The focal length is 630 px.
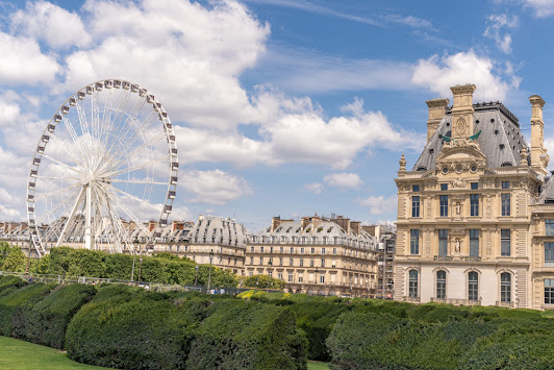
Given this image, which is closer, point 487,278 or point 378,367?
point 378,367

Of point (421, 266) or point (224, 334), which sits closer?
point (224, 334)

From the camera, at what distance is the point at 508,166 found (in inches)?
2427

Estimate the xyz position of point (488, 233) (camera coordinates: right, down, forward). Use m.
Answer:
(20.96, 4.84, 61.57)

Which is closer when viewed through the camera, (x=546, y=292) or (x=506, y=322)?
(x=506, y=322)

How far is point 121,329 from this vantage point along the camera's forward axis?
18780mm

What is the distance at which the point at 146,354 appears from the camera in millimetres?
18371

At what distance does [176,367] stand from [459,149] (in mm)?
51292

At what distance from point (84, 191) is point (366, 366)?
57.4m

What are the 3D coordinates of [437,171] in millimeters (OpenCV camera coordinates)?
(16787, -1414, 64924)

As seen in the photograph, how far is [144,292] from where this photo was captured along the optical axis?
895 inches

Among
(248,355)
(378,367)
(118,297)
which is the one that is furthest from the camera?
(118,297)

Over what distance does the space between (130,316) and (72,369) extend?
2.25 m

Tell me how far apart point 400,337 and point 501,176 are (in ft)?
167

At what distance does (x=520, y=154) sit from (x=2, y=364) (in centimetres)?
5845

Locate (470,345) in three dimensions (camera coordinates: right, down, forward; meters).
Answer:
(4.03, 3.34, 13.04)

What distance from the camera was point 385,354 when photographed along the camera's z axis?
13670 mm

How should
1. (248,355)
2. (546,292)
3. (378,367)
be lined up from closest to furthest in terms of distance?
(378,367) → (248,355) → (546,292)

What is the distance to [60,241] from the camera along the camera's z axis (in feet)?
233

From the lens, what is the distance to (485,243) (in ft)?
202

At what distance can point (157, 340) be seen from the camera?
1842 centimetres

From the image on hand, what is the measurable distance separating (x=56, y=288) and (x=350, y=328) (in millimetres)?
14257

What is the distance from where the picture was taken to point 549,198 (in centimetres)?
6157
